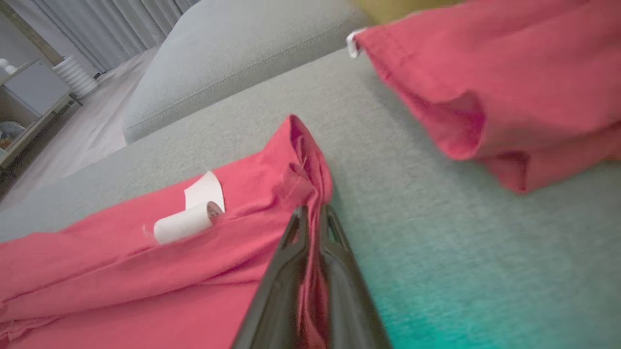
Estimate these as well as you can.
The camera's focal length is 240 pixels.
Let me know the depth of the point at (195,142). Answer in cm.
The point at (195,142) sits about 21.4 centimeters away.
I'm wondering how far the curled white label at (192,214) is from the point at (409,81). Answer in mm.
About 123 millimeters.
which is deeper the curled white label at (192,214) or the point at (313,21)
Looks like the point at (313,21).
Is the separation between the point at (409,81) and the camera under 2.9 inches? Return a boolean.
false
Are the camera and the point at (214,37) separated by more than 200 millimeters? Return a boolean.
true
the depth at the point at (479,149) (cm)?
Close to 9.2 centimeters.
